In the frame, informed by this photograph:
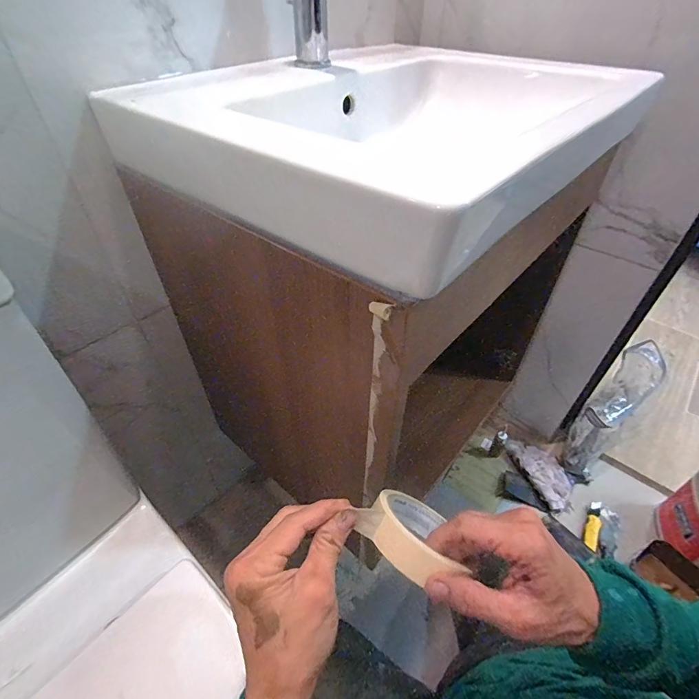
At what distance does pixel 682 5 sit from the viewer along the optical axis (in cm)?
54.1

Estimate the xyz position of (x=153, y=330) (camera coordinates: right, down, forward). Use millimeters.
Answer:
(-316, -30, 624)

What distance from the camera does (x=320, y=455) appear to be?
0.84 meters

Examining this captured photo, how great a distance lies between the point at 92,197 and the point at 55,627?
0.51 m

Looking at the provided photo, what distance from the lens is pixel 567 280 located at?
32.71 inches

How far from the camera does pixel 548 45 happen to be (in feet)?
2.27

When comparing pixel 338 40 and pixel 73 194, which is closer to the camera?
pixel 73 194

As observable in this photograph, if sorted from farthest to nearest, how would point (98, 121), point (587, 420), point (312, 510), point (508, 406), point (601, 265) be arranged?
point (508, 406), point (587, 420), point (601, 265), point (98, 121), point (312, 510)

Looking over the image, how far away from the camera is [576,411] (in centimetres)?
97.6

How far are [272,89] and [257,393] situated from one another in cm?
53.2

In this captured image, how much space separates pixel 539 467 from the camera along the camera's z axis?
1006mm

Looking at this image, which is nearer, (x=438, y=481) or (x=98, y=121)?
(x=98, y=121)

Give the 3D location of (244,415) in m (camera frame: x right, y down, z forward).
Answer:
(-0.219, 0.137, 0.809)

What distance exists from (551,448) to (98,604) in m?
1.03

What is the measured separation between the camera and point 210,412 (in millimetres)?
782

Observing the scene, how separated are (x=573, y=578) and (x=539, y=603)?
0.107ft

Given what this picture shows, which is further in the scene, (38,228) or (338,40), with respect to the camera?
(338,40)

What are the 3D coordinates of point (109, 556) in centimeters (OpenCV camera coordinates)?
(-31.1, 26.7, 50.1)

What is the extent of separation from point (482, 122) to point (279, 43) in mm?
334

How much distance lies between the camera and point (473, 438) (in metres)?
1.08

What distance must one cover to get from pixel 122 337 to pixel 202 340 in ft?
0.44

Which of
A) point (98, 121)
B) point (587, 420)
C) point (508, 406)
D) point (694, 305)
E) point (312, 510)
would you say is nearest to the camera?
point (312, 510)

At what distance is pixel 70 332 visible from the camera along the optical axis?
0.53 meters
